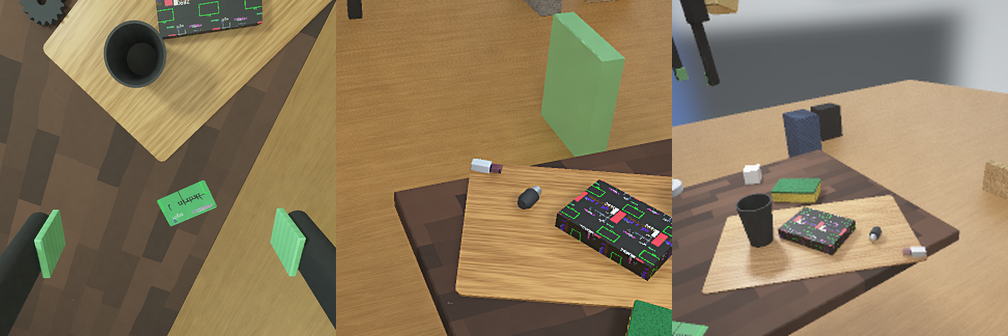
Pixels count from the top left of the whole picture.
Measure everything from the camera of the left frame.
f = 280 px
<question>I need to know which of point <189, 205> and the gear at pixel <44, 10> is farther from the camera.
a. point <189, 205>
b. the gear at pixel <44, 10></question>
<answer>a</answer>
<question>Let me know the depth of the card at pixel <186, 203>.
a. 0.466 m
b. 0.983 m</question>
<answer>a</answer>
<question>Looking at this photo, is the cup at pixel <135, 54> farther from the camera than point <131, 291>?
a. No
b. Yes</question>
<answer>a</answer>
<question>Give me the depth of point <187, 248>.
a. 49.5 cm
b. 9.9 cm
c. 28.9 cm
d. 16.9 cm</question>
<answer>a</answer>
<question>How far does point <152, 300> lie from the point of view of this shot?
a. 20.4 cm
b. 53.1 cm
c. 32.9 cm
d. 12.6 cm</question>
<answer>b</answer>
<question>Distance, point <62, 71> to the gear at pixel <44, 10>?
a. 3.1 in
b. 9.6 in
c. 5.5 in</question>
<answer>a</answer>
